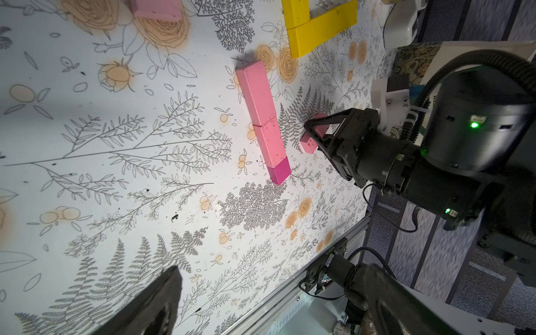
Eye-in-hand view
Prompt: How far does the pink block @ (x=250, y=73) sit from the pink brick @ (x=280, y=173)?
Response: It's about 0.128 m.

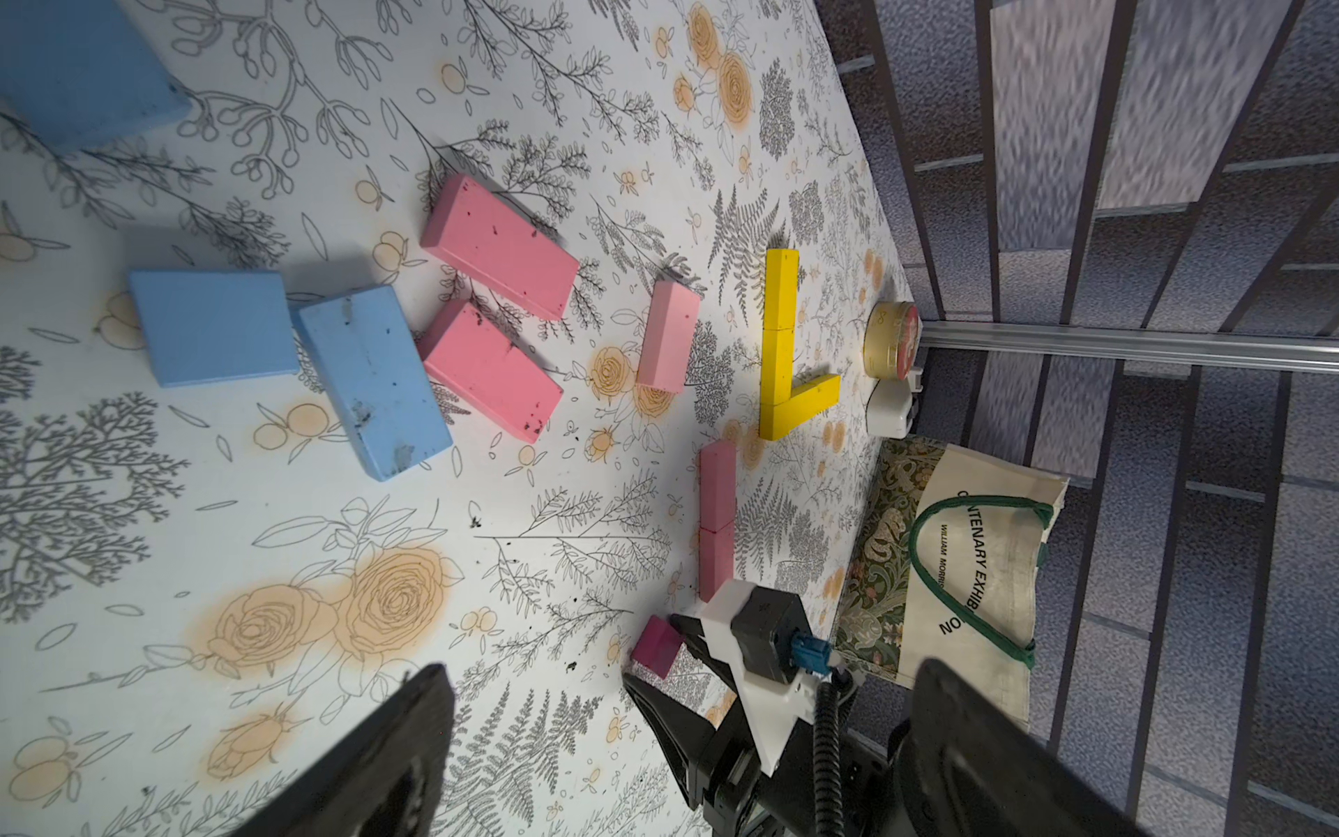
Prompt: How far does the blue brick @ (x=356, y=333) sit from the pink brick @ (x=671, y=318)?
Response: It's about 0.163 m.

